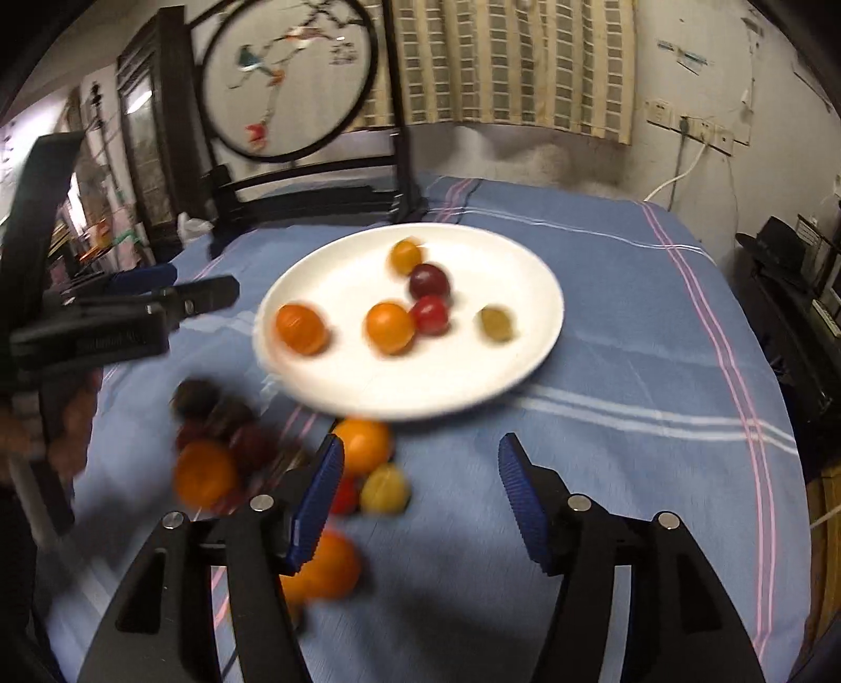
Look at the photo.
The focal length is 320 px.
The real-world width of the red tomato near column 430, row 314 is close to 0.026m.
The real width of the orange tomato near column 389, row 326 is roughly 0.038m.
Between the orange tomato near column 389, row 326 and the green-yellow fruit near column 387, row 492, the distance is 0.117m.
